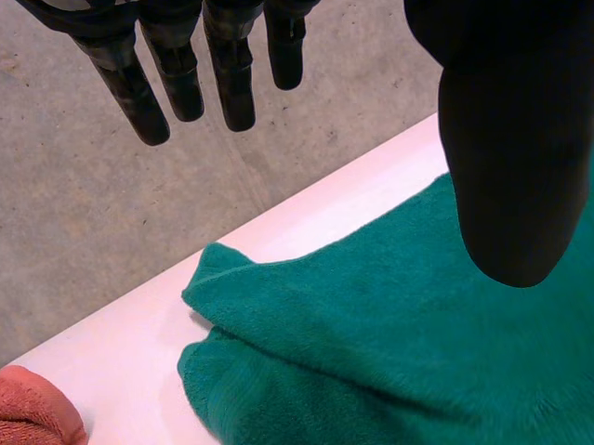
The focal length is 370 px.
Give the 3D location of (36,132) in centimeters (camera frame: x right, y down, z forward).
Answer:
(-41.6, -14.4, 58.0)

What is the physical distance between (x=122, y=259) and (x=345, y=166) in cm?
49.0

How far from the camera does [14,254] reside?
600mm

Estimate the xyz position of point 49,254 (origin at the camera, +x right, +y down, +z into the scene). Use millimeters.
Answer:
(-424, 54, 620)

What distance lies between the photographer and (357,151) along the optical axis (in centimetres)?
83.2

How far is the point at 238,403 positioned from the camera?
0.253m

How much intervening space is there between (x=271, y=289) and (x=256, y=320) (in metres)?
0.042

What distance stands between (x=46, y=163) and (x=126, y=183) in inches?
4.84

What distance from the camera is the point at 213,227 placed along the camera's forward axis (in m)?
0.727

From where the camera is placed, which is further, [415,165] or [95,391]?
[415,165]

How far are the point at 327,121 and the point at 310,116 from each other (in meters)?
0.041

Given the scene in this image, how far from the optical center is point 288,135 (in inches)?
29.79

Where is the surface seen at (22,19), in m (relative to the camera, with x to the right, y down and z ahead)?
(-0.410, -0.303, 0.545)

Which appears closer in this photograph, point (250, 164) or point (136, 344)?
point (136, 344)

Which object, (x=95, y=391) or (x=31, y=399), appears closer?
(x=31, y=399)

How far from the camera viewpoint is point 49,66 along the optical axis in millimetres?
570

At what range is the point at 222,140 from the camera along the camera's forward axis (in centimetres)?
70.3

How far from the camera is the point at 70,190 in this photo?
61.3 cm

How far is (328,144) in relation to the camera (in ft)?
2.622

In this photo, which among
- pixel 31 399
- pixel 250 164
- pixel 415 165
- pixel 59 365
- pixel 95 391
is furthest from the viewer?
pixel 250 164

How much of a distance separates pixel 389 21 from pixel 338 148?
30.0cm

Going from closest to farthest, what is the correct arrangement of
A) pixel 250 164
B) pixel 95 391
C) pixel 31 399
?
pixel 31 399
pixel 95 391
pixel 250 164

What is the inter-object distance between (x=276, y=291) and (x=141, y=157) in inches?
17.14
